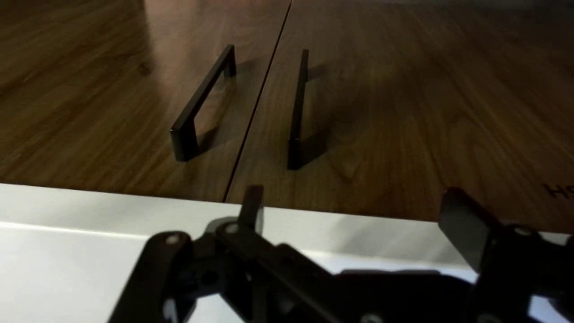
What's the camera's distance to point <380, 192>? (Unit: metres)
0.283m

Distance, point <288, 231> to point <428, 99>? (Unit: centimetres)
28.9cm

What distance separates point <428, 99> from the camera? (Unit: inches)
16.6in

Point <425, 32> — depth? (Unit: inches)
25.0in

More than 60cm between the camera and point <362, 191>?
nope

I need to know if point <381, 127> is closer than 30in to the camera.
yep

